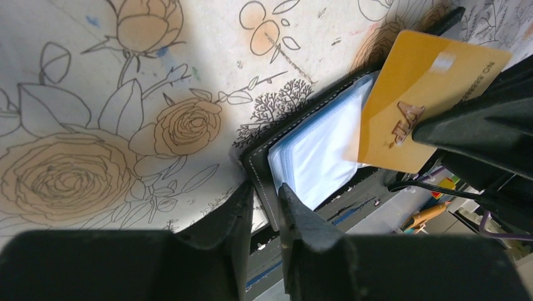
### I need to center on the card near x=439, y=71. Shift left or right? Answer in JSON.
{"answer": "right"}

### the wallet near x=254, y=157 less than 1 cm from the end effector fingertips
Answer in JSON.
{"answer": false}

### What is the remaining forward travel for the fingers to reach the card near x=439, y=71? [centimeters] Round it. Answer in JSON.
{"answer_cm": 3}

